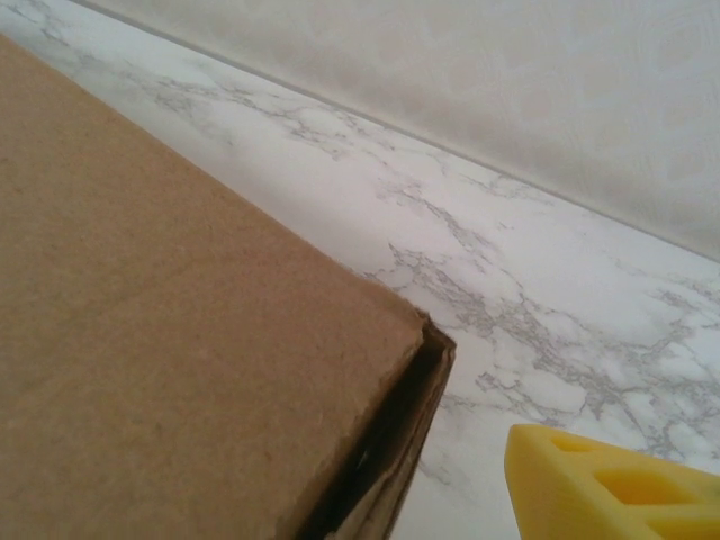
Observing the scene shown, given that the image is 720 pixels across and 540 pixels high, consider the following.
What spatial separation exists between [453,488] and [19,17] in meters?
0.476

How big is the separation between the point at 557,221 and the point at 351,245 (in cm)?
17.7

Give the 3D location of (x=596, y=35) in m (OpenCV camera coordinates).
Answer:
(0.166, -0.167, 0.308)

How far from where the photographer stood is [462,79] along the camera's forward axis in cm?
36.2

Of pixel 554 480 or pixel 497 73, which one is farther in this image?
pixel 497 73

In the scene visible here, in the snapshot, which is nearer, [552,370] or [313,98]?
[552,370]

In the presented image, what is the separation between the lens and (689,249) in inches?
14.95

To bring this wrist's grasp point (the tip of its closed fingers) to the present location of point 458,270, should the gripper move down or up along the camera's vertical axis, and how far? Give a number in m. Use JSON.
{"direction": "up", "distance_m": 0.038}

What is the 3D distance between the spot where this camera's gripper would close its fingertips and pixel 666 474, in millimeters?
53

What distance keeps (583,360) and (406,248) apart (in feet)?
0.427

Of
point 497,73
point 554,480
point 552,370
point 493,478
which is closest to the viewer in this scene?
point 554,480

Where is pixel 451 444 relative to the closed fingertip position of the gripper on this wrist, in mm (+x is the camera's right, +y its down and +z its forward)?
(45, 49, 127)

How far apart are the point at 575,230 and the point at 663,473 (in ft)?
1.034

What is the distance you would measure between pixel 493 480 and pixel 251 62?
38.6 centimetres

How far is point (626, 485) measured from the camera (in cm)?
7.0

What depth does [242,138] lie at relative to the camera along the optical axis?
33.0 centimetres

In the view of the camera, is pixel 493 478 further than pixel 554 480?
Yes

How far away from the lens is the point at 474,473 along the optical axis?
0.214m

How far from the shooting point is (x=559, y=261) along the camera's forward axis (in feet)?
1.059

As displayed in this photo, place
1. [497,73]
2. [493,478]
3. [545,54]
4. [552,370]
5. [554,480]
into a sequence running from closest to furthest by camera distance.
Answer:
1. [554,480]
2. [493,478]
3. [552,370]
4. [545,54]
5. [497,73]

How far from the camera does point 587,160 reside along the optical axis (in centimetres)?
37.4

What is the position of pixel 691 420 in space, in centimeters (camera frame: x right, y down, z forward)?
(19.8, 8.7, 26.1)

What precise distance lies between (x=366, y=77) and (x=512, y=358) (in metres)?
0.271

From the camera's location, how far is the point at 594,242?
0.346m

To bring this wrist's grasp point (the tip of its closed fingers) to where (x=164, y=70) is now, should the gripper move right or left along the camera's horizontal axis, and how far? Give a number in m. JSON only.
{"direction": "left", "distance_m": 0.161}

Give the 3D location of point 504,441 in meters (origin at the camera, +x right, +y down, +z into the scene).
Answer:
(0.075, 0.087, 0.227)

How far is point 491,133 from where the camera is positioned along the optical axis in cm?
38.7
